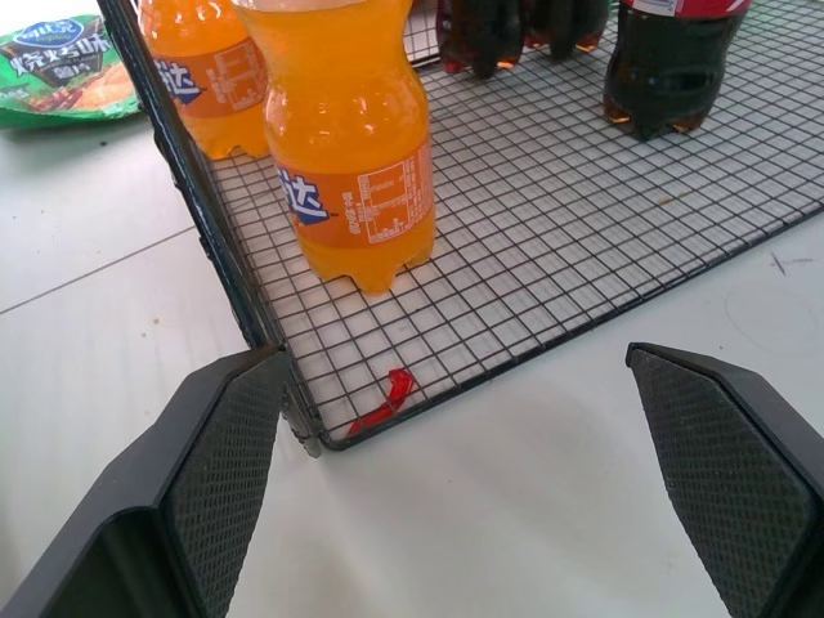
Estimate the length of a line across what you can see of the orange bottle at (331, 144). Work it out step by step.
True size ≈ 5.9 cm
Edge pixels: (271, 154), (429, 130)
Size in the image = √((429 − 271)² + (154 − 130)²) = 160 px
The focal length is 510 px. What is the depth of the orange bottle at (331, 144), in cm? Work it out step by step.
Distance = focal length × true size ÷ size in the image = 510 × 5.9 ÷ 160 = 18.8 cm
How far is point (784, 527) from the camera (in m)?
0.062
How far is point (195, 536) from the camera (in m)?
0.063
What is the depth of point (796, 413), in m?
0.069
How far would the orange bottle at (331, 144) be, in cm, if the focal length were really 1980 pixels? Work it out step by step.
Distance = focal length × true size ÷ size in the image = 1980 × 5.9 ÷ 160 = 73.0 cm
